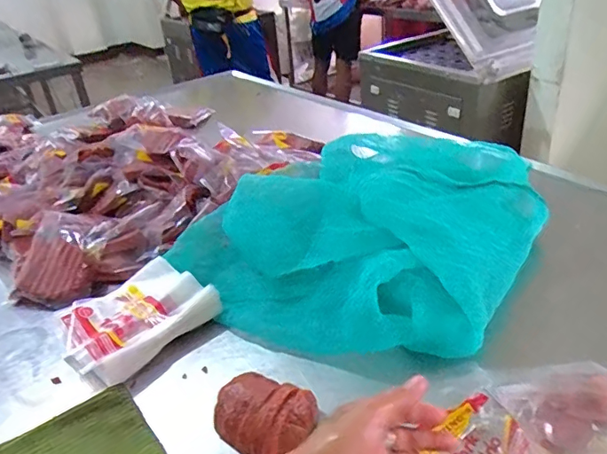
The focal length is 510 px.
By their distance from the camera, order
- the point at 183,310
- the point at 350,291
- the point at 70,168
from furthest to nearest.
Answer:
the point at 70,168
the point at 183,310
the point at 350,291

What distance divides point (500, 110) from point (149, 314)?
153.1cm

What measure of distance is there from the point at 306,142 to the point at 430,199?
0.403 m

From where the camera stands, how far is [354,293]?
0.648 meters

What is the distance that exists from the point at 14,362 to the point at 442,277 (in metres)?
0.591

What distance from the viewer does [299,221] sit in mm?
754

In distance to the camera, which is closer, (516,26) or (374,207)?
(374,207)

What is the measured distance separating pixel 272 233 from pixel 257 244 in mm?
27

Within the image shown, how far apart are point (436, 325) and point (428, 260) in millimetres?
109

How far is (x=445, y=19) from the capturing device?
5.723 feet

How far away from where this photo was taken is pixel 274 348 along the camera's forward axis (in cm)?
67.8

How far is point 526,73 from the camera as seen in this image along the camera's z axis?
1.764 metres

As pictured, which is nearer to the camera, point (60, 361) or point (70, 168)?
point (60, 361)

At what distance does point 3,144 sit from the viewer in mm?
1325

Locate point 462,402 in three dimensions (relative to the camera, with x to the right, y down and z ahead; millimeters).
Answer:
(169, 186, 539)

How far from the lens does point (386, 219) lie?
2.454 ft

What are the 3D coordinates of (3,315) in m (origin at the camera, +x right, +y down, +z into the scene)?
(-0.462, 0.136, 0.782)

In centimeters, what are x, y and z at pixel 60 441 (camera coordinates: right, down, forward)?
(-27.0, 23.8, 56.4)

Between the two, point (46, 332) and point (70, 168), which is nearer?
point (46, 332)

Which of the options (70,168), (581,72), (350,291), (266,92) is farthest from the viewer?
(266,92)

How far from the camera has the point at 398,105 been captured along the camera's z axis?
7.223ft

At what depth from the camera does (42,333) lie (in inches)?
28.90

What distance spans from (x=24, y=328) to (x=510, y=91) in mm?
1662
